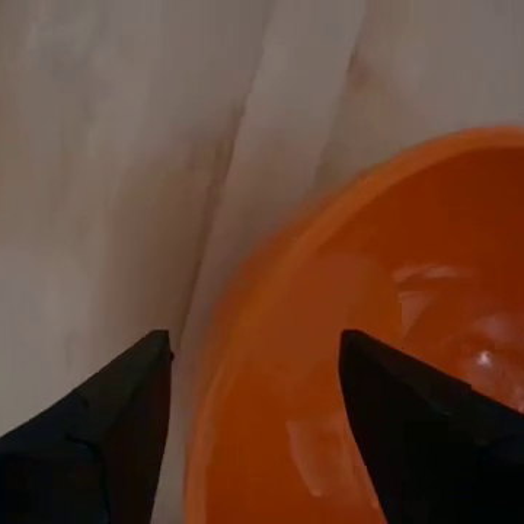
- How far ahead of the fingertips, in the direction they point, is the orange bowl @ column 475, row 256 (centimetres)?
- 11.1 centimetres.
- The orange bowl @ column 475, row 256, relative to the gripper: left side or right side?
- Right.
